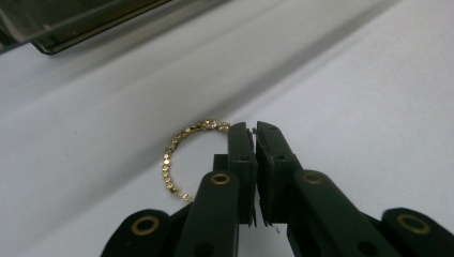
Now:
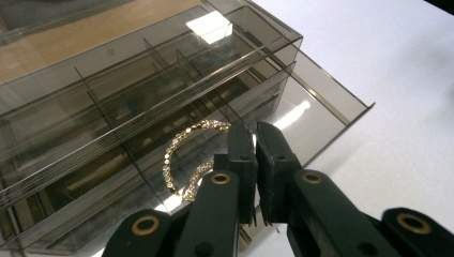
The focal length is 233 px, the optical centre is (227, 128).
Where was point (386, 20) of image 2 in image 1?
out of view
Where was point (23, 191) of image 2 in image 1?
out of view
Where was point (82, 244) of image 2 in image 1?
[62, 45]
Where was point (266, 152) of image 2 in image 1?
on the gripper
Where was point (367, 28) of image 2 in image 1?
out of view
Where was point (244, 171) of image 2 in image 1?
on the gripper
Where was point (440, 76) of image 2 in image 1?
out of view
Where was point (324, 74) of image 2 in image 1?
out of view
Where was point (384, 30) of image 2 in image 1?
out of view
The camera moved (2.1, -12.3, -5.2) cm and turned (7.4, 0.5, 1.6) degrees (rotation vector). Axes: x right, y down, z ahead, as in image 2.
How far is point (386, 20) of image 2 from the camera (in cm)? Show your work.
Match in image 1: out of view, so can't triangulate
Depth by eye ≈ 37.0 cm
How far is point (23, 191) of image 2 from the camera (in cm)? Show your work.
Match in image 1: out of view, so can't triangulate
Depth by eye ≈ 11.5 cm
